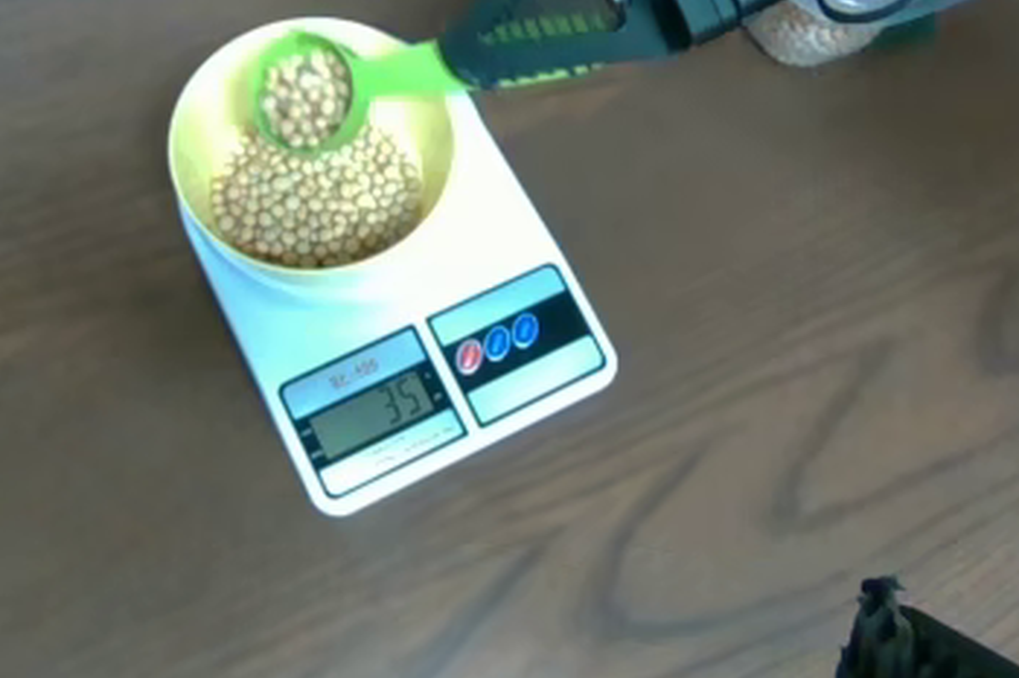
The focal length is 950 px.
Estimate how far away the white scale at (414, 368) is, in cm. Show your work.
Physical size ≈ 15.2 cm
Edge pixels: (252, 374), (546, 227)
Size in the image = √((546 - 252)² + (374 - 227)²) = 329 px
Depth = focal length · physical size / size in the image = 950 · 15.2 / 329 = 43.9 cm
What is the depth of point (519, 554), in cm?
41.3
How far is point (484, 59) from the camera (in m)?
0.32
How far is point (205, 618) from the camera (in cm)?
39.7
